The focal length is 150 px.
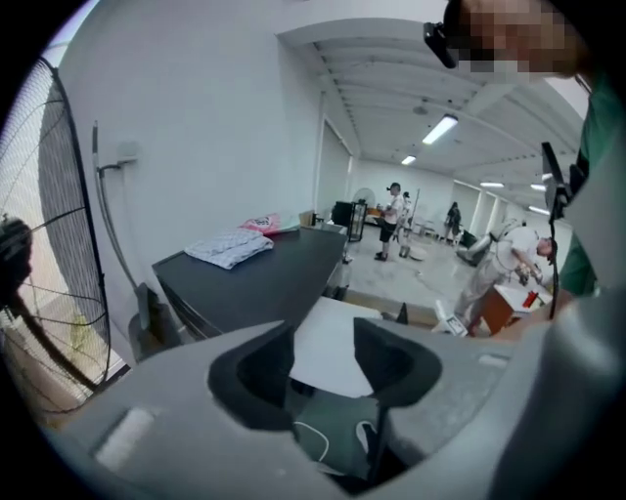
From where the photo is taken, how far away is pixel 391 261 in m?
3.219

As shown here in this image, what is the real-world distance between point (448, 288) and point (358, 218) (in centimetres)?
286.3

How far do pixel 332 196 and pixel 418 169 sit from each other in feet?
12.879

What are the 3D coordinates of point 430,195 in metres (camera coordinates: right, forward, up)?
(4.312, 4.689, 1.885)

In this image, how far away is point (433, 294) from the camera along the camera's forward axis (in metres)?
2.158

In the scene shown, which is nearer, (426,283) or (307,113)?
(307,113)

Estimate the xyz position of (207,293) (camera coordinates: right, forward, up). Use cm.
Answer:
(-23.6, 26.5, -10.5)

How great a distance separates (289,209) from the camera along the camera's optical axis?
1592 mm

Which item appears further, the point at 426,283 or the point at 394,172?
the point at 394,172

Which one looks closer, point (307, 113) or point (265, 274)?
point (265, 274)

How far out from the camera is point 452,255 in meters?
3.915

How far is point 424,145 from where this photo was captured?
9.796 feet

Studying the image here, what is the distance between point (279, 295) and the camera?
0.294m

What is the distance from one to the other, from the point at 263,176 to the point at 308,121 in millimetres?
1079

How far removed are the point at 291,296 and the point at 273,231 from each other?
36.2 centimetres

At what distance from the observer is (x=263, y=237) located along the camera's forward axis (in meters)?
0.479

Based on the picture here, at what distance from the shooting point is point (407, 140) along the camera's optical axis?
119.62 inches

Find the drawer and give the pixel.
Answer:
(329,348)
